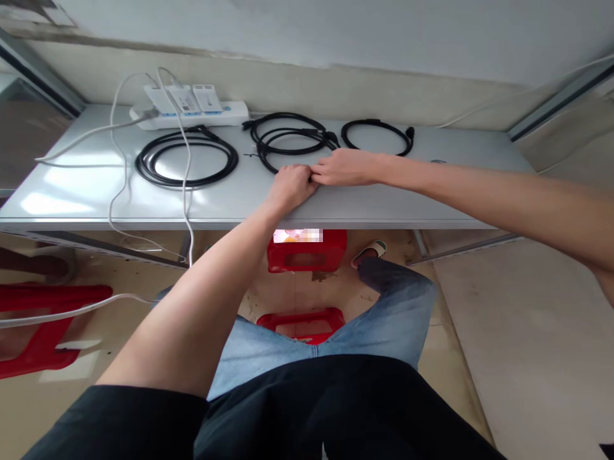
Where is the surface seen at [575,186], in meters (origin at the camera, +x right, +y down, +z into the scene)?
(0.201, -0.043, 0.136)

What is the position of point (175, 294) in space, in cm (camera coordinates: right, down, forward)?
(-10.4, 6.8, 17.1)

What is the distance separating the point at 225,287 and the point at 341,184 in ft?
0.816

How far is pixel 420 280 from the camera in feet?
1.925

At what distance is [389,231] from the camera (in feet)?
3.685

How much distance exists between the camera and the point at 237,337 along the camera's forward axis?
1.591 ft

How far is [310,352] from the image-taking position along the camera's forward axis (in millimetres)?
463

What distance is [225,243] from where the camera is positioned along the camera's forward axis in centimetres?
23.2

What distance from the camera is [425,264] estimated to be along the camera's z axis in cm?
106.9

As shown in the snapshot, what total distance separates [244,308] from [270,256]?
16.27 inches

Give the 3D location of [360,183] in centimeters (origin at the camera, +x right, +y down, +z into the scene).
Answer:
(8.3, -9.5, 30.7)

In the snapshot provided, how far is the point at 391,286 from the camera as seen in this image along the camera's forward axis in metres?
0.619

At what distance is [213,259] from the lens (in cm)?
20.5

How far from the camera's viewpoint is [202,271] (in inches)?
7.52
